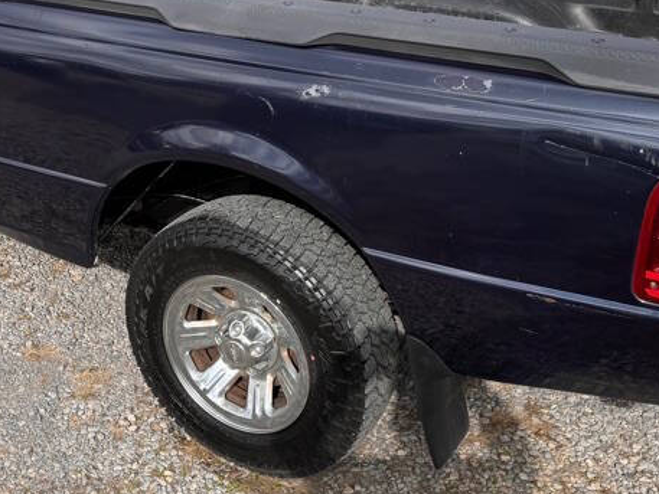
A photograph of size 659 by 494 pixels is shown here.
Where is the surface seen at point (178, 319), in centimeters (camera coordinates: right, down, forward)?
(-44, 21, 318)

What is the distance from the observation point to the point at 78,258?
135 inches

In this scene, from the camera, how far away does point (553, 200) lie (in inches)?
99.3

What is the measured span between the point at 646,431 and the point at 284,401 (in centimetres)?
116

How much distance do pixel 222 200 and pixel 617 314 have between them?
3.51ft

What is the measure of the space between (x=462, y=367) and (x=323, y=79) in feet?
2.72

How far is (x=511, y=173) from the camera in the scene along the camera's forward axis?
2.53 m

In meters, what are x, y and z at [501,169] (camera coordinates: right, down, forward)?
(0.39, -0.18, 2.54)

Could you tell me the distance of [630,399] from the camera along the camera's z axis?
2.80 m

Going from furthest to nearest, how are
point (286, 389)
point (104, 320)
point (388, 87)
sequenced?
point (104, 320)
point (286, 389)
point (388, 87)

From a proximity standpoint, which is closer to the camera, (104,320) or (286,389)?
(286,389)

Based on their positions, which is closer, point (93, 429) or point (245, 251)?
point (245, 251)

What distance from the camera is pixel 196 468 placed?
130 inches

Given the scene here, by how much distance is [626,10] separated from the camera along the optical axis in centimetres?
406

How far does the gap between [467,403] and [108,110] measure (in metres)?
1.47

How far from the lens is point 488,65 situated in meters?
2.57

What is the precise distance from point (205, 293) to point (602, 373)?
107 centimetres

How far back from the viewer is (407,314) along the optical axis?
2.86 metres

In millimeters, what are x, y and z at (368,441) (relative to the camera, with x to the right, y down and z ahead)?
(112, 597, 3465)

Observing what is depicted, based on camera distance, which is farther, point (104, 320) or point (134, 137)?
point (104, 320)

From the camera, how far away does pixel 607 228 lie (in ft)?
8.20

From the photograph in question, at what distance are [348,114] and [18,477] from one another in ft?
4.91

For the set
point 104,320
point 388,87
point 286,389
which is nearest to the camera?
point 388,87
